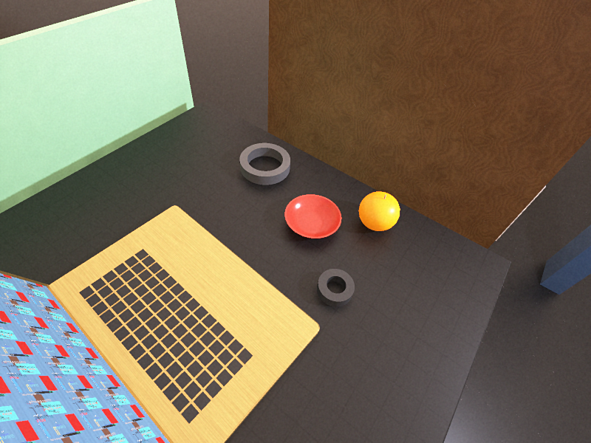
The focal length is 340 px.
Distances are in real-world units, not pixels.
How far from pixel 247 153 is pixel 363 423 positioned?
1.766ft

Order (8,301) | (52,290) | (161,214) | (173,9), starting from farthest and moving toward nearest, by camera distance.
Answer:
(173,9), (161,214), (52,290), (8,301)

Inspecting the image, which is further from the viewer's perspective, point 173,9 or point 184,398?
point 173,9

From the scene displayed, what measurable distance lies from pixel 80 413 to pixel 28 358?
79 mm

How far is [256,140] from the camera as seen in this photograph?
796mm

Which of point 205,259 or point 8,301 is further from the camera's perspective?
point 205,259

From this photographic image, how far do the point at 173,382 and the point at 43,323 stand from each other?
176 mm

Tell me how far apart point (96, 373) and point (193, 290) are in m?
0.165

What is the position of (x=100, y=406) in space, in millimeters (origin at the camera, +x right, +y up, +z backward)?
(-209, -198, -360)

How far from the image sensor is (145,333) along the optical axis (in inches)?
19.06

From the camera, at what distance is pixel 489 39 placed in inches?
26.23

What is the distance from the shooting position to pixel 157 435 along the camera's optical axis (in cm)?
39.2

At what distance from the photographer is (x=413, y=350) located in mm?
510

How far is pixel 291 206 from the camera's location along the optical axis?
0.650m

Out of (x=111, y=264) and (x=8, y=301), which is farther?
(x=111, y=264)

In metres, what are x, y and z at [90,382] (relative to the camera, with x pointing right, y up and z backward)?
(-0.234, -0.183, -0.385)

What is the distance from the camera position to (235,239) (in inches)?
24.16

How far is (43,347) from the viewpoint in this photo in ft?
1.230

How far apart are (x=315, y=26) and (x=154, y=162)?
21.12 inches

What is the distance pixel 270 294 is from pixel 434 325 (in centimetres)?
26.6

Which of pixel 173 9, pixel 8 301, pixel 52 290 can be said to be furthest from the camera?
pixel 173 9

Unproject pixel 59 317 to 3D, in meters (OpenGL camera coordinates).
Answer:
(-0.320, -0.131, -0.458)

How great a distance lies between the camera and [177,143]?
2.522 feet
